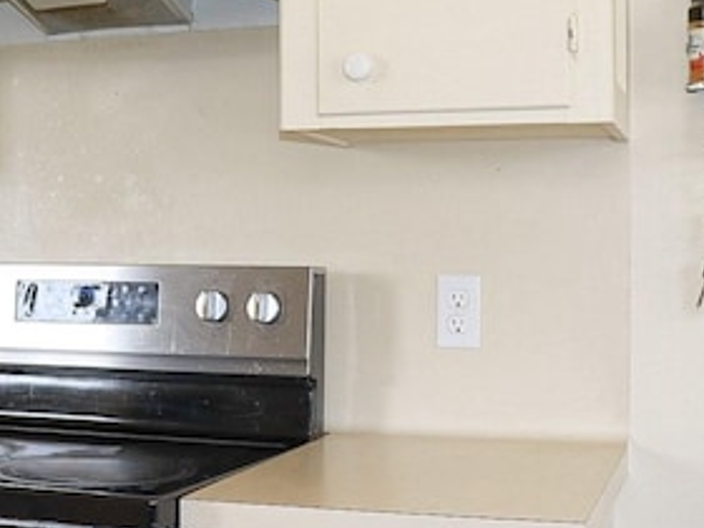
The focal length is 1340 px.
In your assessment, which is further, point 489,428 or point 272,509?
point 489,428

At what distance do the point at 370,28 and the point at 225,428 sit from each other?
0.67 m

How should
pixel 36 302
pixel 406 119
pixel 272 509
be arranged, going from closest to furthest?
pixel 272 509, pixel 406 119, pixel 36 302

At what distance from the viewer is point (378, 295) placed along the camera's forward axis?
2.18m

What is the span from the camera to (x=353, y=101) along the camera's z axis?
73.5 inches

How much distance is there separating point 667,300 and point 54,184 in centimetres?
107

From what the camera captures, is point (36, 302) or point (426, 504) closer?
point (426, 504)

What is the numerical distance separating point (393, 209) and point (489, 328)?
0.80 feet

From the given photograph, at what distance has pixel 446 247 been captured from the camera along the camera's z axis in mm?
2148

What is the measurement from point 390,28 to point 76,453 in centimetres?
76

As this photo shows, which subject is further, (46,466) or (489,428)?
(489,428)

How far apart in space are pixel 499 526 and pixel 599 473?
1.14 ft

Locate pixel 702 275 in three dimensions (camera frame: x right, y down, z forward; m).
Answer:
(0.52, 0.02, 2.02)

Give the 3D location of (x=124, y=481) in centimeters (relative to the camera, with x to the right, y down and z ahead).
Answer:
(-29, 28, 168)

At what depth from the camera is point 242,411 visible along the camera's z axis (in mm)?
2096

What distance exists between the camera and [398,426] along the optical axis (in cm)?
216

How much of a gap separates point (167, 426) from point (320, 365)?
264 millimetres

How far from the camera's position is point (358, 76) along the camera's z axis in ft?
6.07

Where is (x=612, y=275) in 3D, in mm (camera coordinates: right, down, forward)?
(393, 18, 2068)

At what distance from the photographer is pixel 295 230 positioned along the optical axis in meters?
2.22

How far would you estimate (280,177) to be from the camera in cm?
223

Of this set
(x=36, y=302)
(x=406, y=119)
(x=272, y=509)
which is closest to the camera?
(x=272, y=509)

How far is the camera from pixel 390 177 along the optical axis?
217 cm
